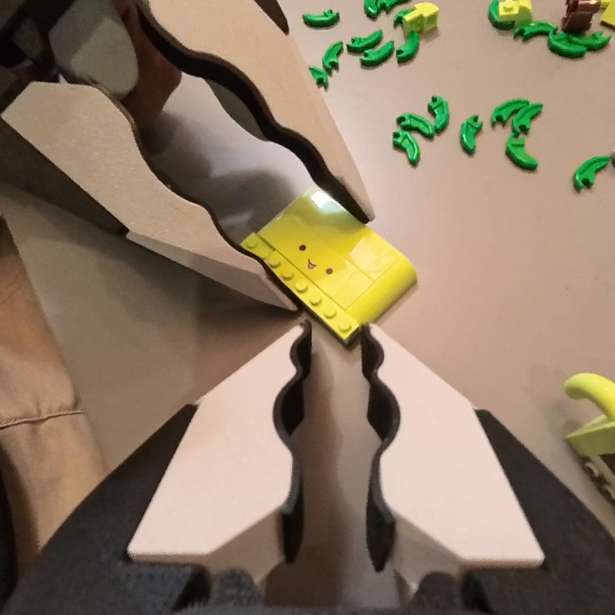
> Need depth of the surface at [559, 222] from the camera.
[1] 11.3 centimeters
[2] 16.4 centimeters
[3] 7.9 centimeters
[2] 16.4 centimeters
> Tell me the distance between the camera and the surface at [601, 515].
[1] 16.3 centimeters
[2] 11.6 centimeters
[2] 11.6 centimeters
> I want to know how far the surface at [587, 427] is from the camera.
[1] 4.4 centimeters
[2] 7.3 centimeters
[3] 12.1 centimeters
[3] 12.1 centimeters
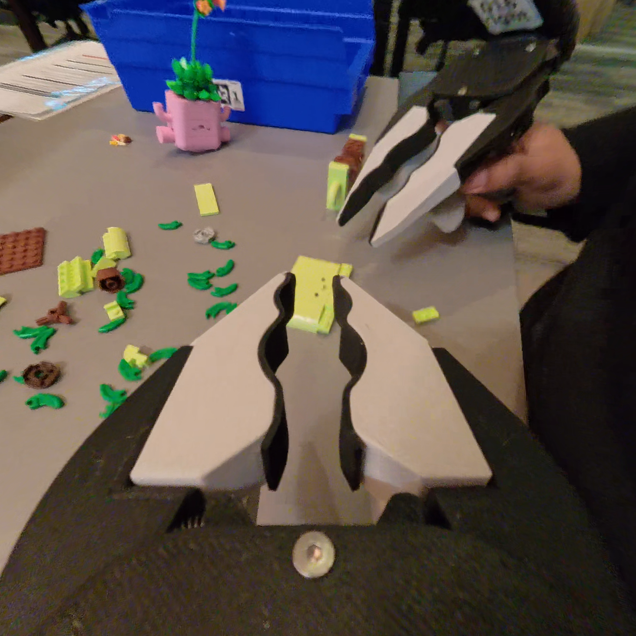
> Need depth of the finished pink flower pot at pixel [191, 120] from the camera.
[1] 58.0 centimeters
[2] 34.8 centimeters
[2] 34.8 centimeters
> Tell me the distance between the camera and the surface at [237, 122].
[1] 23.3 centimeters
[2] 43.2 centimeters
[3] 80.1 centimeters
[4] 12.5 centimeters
[2] 43.2 centimeters
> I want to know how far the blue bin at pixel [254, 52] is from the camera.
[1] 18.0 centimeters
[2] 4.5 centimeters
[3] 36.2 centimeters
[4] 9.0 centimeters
[3] 36.2 centimeters
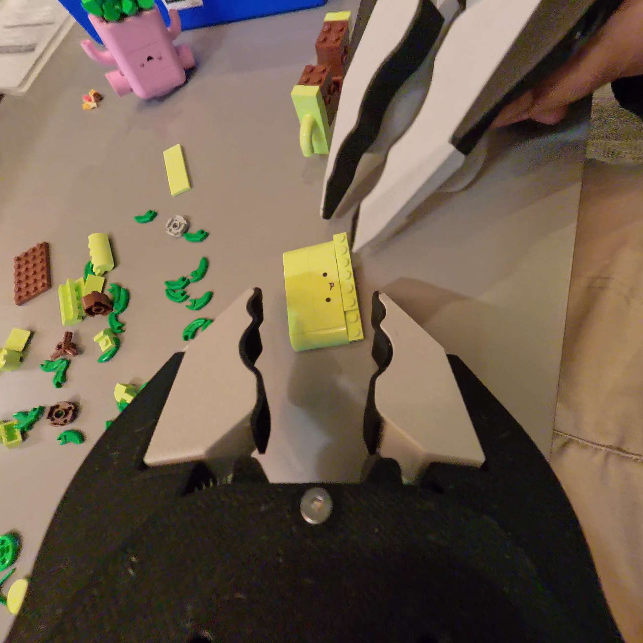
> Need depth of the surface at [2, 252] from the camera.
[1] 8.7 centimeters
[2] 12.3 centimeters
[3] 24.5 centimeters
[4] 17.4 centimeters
[3] 24.5 centimeters
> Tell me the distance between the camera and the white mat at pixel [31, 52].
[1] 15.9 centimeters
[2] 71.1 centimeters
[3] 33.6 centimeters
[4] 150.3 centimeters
[3] 33.6 centimeters
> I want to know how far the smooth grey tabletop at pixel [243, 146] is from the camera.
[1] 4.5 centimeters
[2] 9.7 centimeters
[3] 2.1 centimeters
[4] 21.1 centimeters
[4] 21.1 centimeters
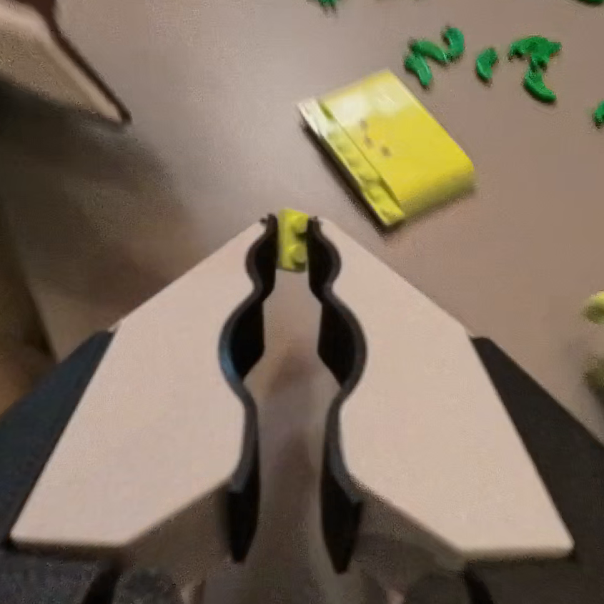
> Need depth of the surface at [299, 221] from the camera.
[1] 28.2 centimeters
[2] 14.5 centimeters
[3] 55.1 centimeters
[2] 14.5 centimeters
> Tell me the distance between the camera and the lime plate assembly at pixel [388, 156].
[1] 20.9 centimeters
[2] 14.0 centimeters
[1] 20.9 centimeters
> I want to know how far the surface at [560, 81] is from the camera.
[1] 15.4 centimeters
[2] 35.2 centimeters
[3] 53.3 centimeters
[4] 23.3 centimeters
[4] 23.3 centimeters
